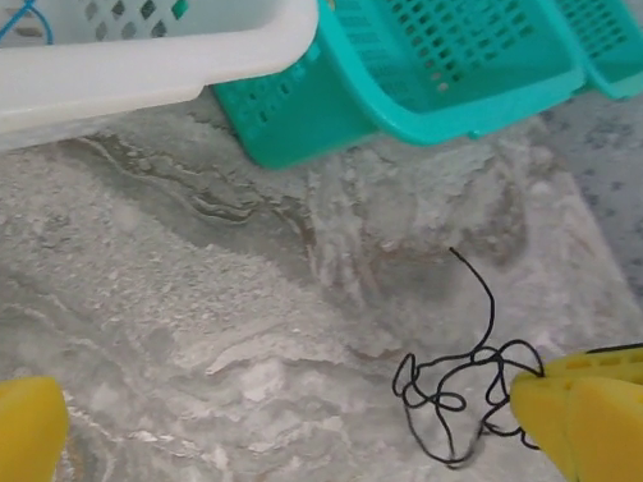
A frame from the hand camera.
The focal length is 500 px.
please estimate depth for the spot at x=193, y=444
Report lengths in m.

0.197

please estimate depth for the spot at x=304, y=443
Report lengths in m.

0.227

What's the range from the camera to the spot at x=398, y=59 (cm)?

39.3

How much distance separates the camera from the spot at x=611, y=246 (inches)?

23.5

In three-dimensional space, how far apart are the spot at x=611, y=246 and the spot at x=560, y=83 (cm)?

37.3

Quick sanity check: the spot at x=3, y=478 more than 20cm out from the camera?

no

